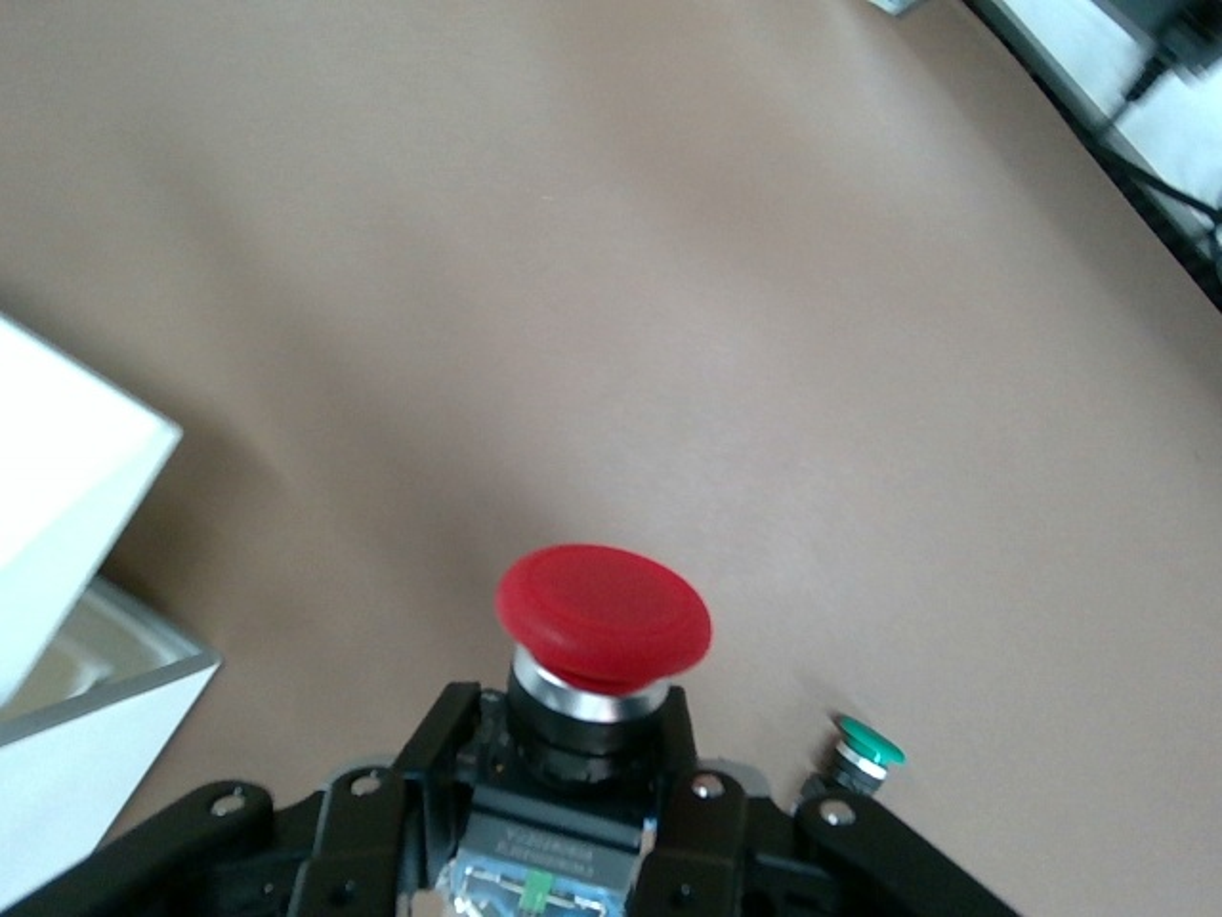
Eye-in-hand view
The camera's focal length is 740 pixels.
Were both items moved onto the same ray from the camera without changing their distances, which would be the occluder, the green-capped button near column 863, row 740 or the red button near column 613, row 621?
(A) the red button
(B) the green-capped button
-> A
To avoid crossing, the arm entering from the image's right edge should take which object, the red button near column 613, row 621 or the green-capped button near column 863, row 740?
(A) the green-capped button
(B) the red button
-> A
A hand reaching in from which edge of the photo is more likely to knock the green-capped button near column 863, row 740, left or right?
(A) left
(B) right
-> B
